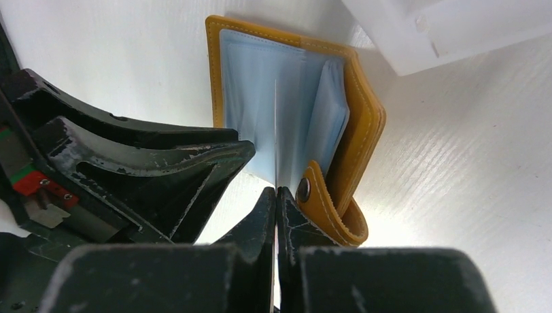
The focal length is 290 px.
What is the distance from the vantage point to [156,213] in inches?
6.02

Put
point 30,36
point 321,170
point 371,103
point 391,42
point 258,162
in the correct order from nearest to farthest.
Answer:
point 391,42
point 371,103
point 321,170
point 258,162
point 30,36

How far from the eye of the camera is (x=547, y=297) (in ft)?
0.510

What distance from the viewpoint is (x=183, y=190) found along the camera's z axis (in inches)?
6.35

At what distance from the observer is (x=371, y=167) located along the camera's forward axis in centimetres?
17.3

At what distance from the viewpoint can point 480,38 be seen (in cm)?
9.2

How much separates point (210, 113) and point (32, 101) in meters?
0.119

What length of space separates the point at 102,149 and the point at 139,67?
0.508 ft

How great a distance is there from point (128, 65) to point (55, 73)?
12.9cm

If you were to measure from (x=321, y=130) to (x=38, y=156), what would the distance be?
11.1cm

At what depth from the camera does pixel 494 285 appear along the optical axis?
168mm

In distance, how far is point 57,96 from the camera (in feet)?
0.384

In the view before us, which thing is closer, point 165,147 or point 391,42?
point 391,42

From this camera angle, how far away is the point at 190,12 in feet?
0.613

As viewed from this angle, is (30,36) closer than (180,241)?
No

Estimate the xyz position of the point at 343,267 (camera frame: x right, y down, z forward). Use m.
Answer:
(0.007, 0.012, 0.032)

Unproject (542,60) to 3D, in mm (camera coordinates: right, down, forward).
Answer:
(104, -37, 113)

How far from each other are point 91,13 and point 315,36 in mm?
195

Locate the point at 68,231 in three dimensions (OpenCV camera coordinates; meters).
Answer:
(-0.072, 0.026, 0.102)

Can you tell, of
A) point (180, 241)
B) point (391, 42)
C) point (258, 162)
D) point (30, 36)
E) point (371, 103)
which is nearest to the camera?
point (391, 42)

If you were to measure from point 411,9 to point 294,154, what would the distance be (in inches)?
4.27

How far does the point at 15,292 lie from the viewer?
0.355 feet

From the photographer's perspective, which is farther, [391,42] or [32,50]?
[32,50]
